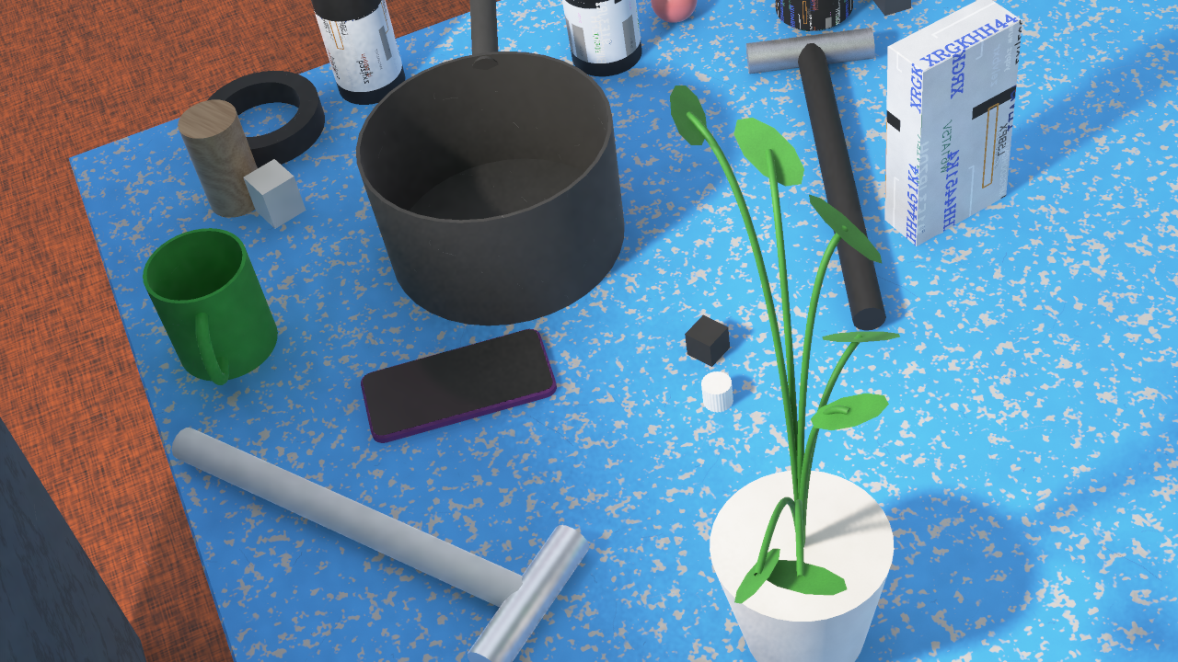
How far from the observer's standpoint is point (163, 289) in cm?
123.1

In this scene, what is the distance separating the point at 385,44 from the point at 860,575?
714 millimetres

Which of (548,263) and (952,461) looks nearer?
(952,461)

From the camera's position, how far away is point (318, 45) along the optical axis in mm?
2736

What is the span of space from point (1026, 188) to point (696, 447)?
1.191ft

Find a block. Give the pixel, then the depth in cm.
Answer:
[274,193], 132.9 cm

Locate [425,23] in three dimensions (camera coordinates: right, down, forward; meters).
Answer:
(-0.282, -0.532, 2.740)

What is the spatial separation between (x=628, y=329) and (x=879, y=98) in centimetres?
33.0

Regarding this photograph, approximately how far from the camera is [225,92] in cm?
144.8

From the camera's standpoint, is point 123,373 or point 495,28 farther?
point 123,373

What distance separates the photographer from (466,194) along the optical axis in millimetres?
1344

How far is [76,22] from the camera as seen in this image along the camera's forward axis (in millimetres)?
2875

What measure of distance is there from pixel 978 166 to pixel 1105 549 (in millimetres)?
328

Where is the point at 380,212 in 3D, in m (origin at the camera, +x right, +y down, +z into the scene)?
(-0.158, -0.090, 1.205)

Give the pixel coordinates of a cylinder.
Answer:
(219, 155)

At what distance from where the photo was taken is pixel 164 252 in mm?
1221

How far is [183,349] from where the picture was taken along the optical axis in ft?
4.00

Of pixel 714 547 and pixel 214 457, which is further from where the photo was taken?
pixel 214 457

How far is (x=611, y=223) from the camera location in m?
1.24
